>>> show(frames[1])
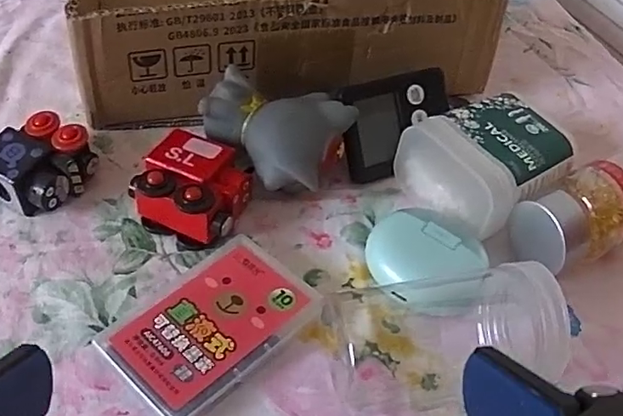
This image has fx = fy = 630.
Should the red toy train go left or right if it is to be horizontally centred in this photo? Right
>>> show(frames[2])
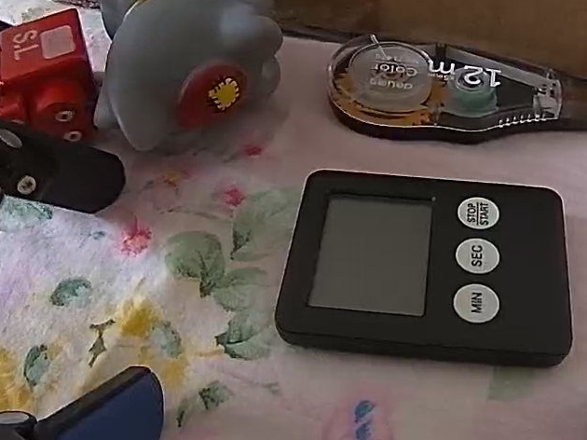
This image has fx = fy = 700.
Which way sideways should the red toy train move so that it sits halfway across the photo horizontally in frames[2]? Right
